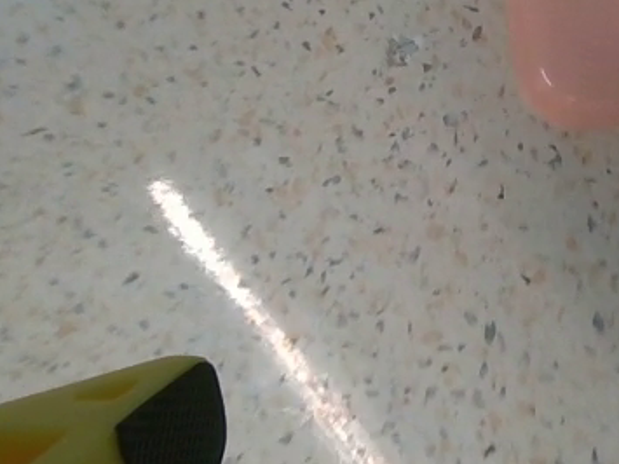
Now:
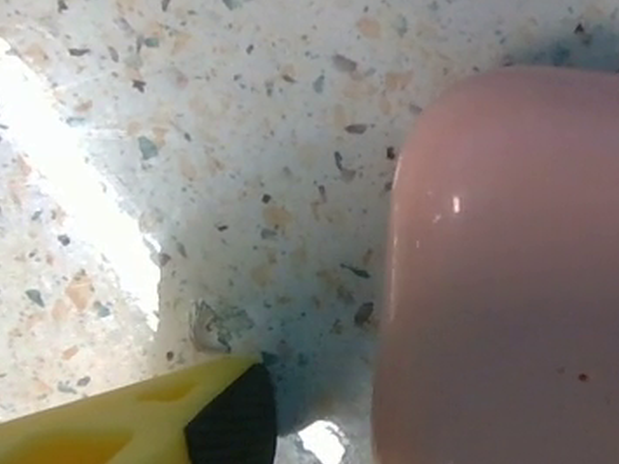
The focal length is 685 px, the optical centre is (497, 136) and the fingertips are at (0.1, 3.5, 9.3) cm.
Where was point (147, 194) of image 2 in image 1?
out of view
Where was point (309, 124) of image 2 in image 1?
out of view
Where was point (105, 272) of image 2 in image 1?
[341, 27]
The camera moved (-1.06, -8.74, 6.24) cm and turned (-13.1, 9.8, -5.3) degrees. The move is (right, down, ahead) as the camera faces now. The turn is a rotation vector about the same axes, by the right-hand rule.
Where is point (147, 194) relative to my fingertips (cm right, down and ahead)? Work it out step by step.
Match in image 1: out of view, so can't triangulate
Depth by eye ≈ 8.8 cm
Right of the camera = (x - centre x) × depth / focal length = (147 - 497) × 8.8 / 685 = -4.5 cm
Down from the camera = (y - centre y) × depth / focal length = (194 - 136) × 8.8 / 685 = 0.7 cm
Offset = (right, down, depth) - fingertips = (-4.5, 0.7, 8.8) - (0.1, 3.5, 9.3) = (-4.6, -2.8, -0.5) cm
Between the fingers? no
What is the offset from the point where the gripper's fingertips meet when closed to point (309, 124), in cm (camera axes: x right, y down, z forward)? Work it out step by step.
Match in image 1: out of view, so can't triangulate
Depth by eye ≈ 8.6 cm
Right of the camera = (x - centre x) × depth / focal length = (309 - 497) × 8.6 / 685 = -2.4 cm
Down from the camera = (y - centre y) × depth / focal length = (124 - 136) × 8.6 / 685 = -0.2 cm
Offset = (right, down, depth) - fingertips = (-2.4, -0.2, 8.6) - (0.1, 3.5, 9.3) = (-2.5, -3.7, -0.7) cm
Between the fingers? no
